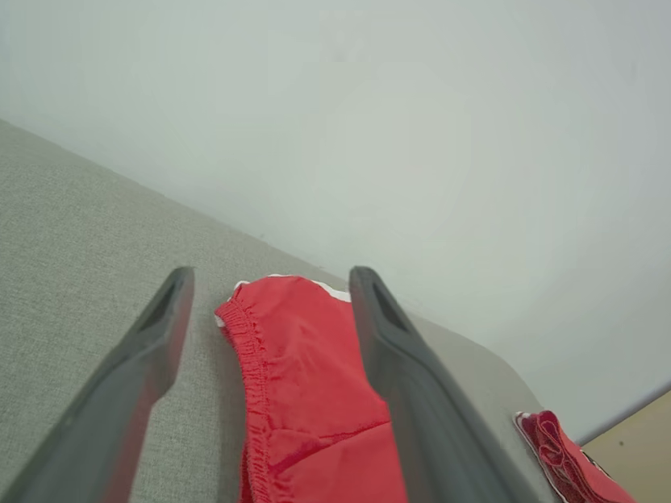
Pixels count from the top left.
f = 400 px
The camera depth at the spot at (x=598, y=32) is 63.5 cm.
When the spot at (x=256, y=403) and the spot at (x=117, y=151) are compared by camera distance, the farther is the spot at (x=117, y=151).
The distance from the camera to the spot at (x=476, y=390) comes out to 55.6 cm.
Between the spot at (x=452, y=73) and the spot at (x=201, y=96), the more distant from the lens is the spot at (x=452, y=73).
